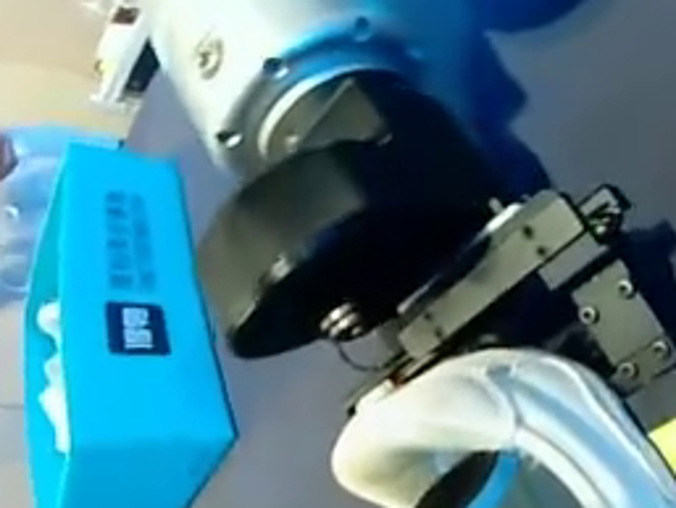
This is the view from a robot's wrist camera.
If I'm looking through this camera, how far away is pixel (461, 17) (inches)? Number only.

12.4

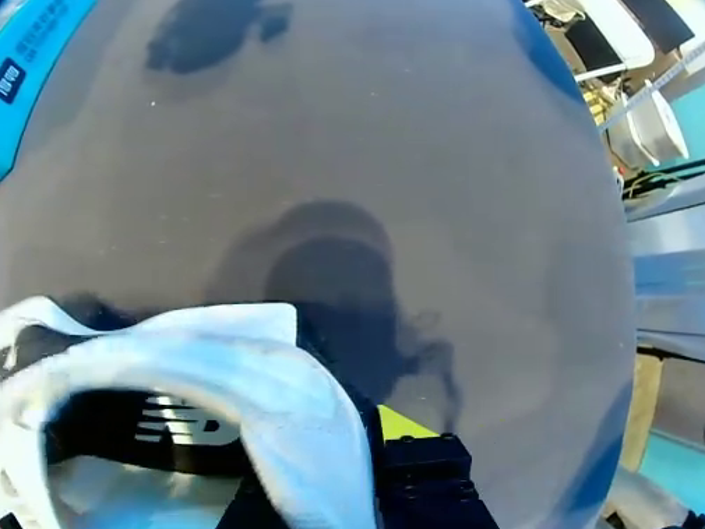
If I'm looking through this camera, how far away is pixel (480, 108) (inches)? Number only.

7.2

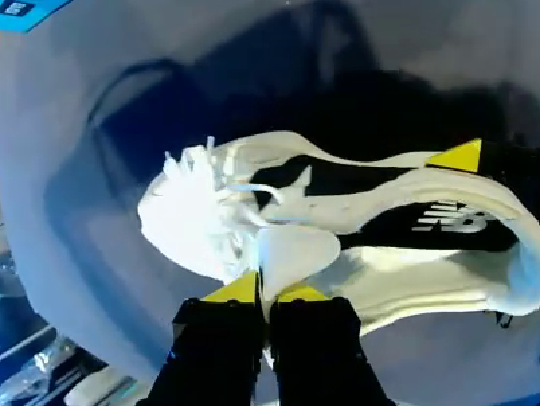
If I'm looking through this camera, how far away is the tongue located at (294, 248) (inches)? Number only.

4.5

